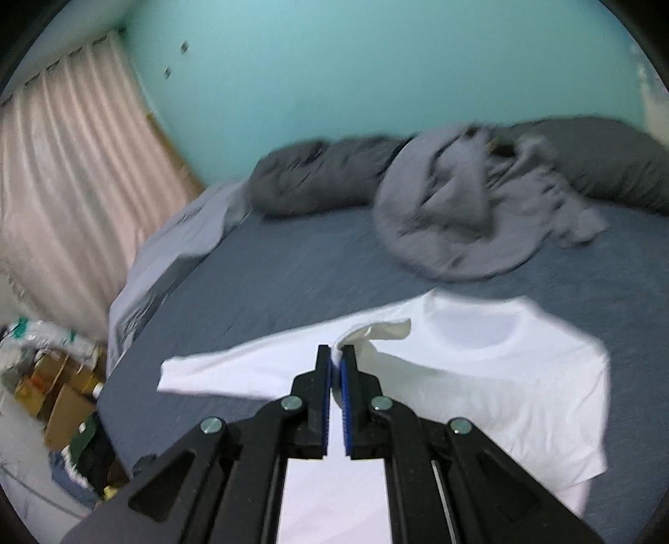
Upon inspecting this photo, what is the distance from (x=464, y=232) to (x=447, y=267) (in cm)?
10.1

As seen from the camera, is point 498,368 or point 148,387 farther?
point 148,387

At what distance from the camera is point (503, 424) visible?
0.244 m

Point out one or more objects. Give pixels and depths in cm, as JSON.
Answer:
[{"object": "crumpled grey garment", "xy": [468, 214], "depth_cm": 46.6}]

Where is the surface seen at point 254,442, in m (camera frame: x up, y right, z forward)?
(-0.045, -0.023, 0.062)

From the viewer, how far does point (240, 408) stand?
435 mm

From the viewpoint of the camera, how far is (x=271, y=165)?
92.3cm

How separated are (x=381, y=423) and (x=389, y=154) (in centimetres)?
77.8

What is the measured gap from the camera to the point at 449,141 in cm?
44.9

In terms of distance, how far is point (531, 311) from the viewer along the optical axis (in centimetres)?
33.8

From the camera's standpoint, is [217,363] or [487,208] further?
[217,363]

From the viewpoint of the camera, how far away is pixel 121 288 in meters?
1.136

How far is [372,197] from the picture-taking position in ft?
2.519

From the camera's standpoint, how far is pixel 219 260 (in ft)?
3.165

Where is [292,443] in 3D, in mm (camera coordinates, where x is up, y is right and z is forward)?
(-49, -13, 69)

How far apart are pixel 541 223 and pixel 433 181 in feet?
0.899

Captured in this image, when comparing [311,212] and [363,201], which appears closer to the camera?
[363,201]

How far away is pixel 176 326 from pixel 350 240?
631 mm
